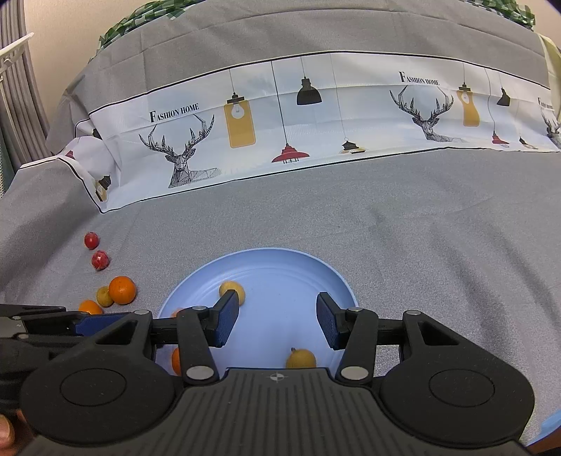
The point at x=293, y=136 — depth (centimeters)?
The point at x=293, y=136 sits about 57.2 centimeters away.
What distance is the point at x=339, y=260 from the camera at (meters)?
0.304 meters or so.
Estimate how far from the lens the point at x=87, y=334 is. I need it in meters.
Approximately 0.148 meters.
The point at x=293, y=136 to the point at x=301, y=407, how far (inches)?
About 23.2 inches, straight-line.
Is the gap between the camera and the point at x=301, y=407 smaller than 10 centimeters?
Yes
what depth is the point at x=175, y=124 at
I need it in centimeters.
Its depth is about 56.5 centimeters.
